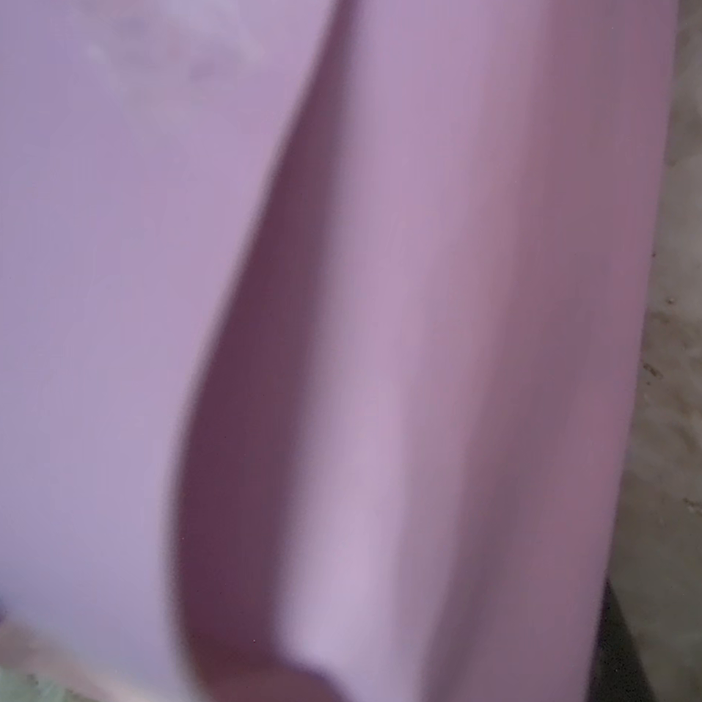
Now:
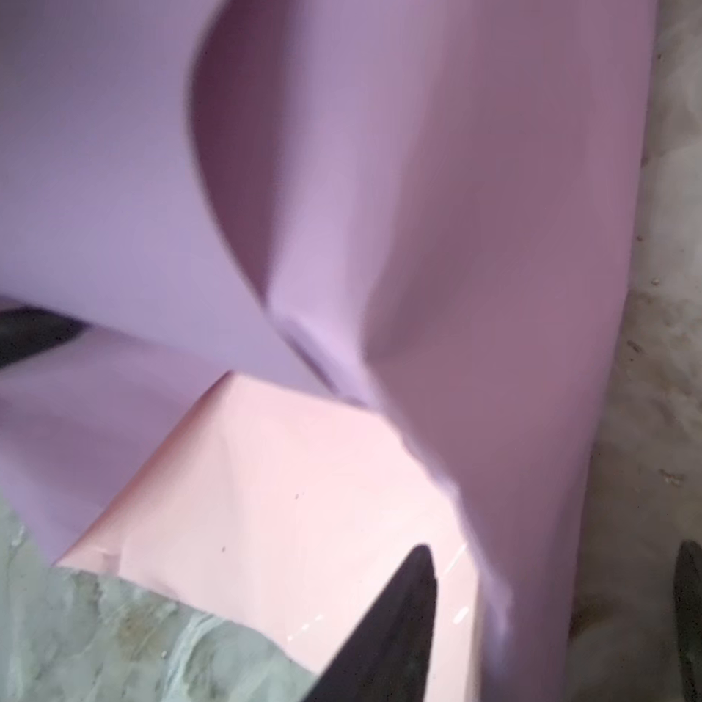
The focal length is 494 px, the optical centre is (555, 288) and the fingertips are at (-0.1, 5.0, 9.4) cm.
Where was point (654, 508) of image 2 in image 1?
[680, 539]
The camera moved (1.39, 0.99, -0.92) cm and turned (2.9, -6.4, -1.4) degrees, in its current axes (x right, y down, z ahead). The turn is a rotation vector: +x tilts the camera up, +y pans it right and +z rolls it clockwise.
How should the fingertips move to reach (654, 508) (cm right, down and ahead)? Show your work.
Match in image 1: (680, 539)
Lens distortion: small
Without the rotation = (680, 539) rotated by (-2.9, 6.4, 1.4) degrees = (738, 585)
Shift in x = 738 − 654 = 84 px
Pixels from centre = 738 − 555 = 183 px
Depth = (focal length × move right − pixels from centre × move ahead) ÷ shift = (494 × 1.39 − 183 × (-0.92)) ÷ 84 = (686.66 − (-168.36)) ÷ 84 = 855.02 ÷ 84 = 10.2 cm
Right of the camera ≈ 2.0 cm
Down from the camera ≈ 4.3 cm
Offset = (right, down, depth) − fingertips = (2.0, 4.3, 10.2) − (-0.1, 5.0, 9.4) = (2.1, -0.7, 0.8) cm
Between the fingers? maybe
